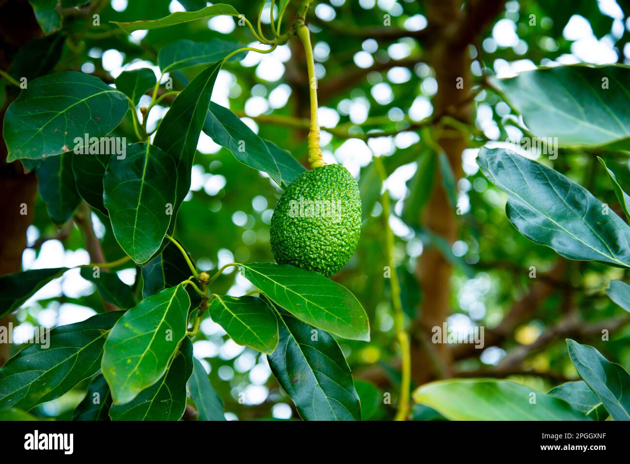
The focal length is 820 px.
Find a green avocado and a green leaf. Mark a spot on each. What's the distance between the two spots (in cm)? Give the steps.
Green avocado: pixel (317, 220), depth ≈ 68.6 cm
Green leaf: pixel (493, 401), depth ≈ 64.9 cm
Gap in the image plane ≈ 20.0 cm
Depth gap = 68.6 − 64.9 = 3.7 cm
Total distance = √(gap in the image plane² + depth gap²) = √(20.0² + 3.7²) = 20.3 cm
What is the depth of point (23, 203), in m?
0.919
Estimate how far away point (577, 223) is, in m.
0.726
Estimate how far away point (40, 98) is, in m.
0.708
